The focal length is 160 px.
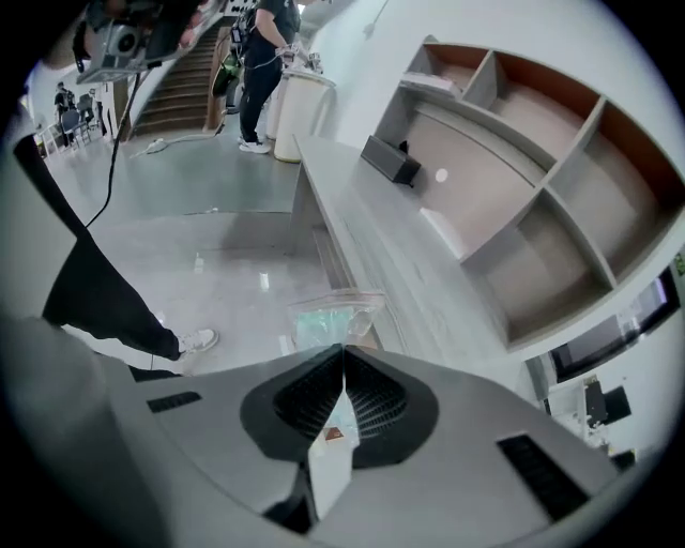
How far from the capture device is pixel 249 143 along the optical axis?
110.3 centimetres

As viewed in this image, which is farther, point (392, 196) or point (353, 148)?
point (353, 148)

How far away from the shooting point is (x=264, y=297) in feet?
2.655

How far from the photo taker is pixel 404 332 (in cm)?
19.5

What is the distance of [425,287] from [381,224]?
0.151m

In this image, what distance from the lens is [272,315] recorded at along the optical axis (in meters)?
0.768

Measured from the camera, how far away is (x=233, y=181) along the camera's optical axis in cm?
85.8

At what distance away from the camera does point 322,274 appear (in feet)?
3.378

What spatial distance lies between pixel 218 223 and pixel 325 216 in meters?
0.821

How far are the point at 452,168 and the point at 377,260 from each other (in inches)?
19.81

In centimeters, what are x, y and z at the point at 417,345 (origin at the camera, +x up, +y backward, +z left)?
(-10.0, -19.1, -9.4)

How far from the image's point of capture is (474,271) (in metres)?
0.388

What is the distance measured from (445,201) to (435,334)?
19.45 inches

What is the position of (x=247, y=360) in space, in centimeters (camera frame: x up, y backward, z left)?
(-41.0, -60.3, 44.4)

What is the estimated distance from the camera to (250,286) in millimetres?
812

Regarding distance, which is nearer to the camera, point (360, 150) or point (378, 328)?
point (378, 328)

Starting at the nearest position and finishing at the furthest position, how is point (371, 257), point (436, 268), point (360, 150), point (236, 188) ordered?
point (371, 257) → point (436, 268) → point (360, 150) → point (236, 188)

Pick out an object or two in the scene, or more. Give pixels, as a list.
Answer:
- clear bag (330, 320)
